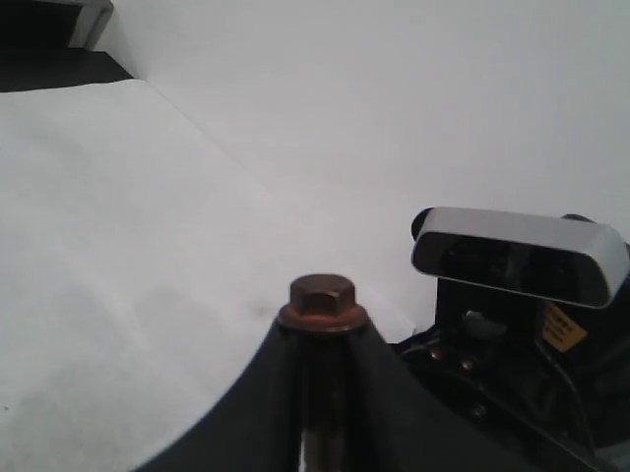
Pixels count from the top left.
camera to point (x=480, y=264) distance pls Approx. 20.4 cm
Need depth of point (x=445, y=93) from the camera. Approx. 62.2 cm
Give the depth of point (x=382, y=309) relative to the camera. Approx. 72.9 cm
